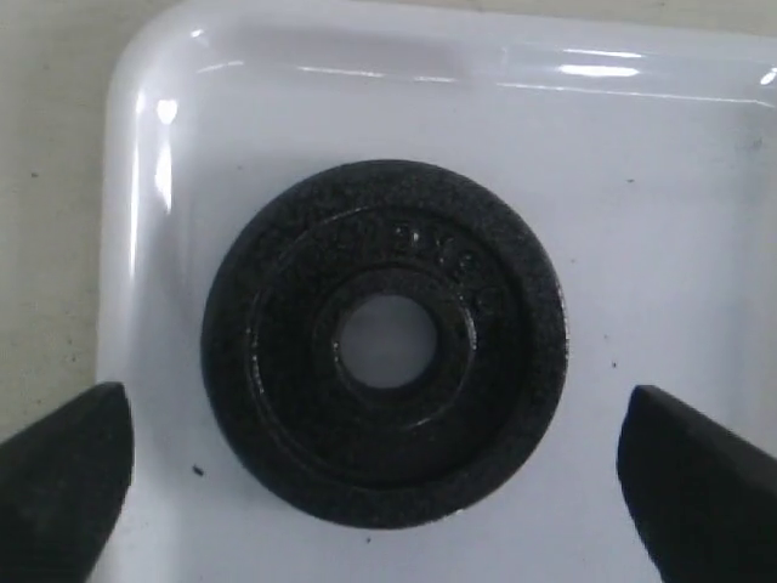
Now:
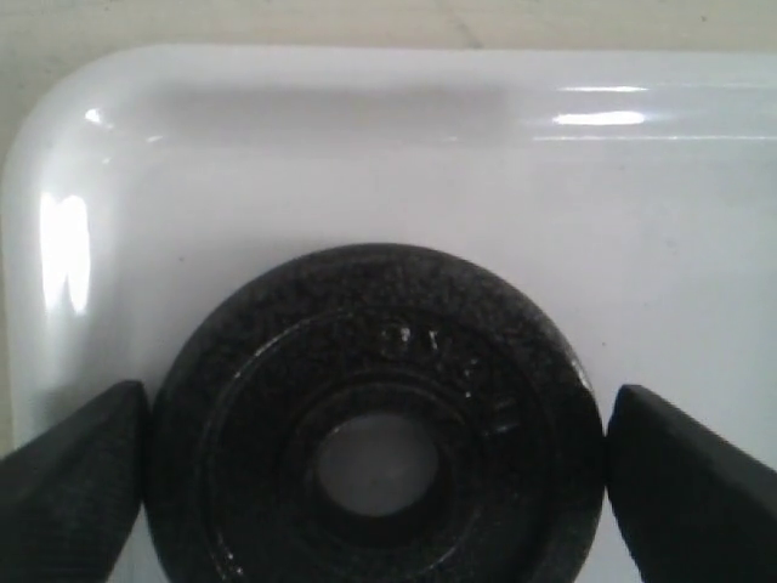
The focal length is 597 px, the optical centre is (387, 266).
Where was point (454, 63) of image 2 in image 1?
[466, 23]
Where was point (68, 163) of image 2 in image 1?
[161, 81]
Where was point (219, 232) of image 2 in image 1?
[273, 148]
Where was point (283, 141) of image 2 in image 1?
[328, 77]
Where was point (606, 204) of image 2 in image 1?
[580, 144]
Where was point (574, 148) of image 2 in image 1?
[557, 97]
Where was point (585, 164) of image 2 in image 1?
[565, 111]
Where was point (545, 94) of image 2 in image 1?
[535, 52]
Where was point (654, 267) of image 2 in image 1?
[617, 197]
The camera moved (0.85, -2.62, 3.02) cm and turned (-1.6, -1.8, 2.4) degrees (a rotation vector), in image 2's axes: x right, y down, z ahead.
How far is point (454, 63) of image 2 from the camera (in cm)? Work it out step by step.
In image 1: (466, 23)
Lens distortion: small
Corrected for the turn = (466, 23) rotated by (1.6, 1.8, -2.4) degrees = (475, -1)
Parallax in y = -1 − 63 = -64 px
Pixels from centre = -1 − 266 = -267 px
Depth = (focal length × move down − pixels from centre × move ahead) / parallax = (597 × (-2.62) − (-267) × 3.02) / (-64) = (-1564.14 − (-806.34)) / (-64) = -757.8 / (-64) = 11.8 cm
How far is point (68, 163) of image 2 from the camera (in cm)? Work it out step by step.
In image 1: (161, 81)
Lens distortion: small
Corrected for the turn = (161, 81) rotated by (1.6, 1.8, -2.4) degrees = (172, 74)
Parallax in x = 172 − 68 = 104 px
Pixels from centre = 172 − 387 = -215 px
Depth = (focal length × move right − pixels from centre × move ahead) / parallax = (597 × 0.85 − (-215) × 3.02) / 104 = (507.45 − (-649.3)) / 104 = 1156.75 / 104 = 11.1 cm
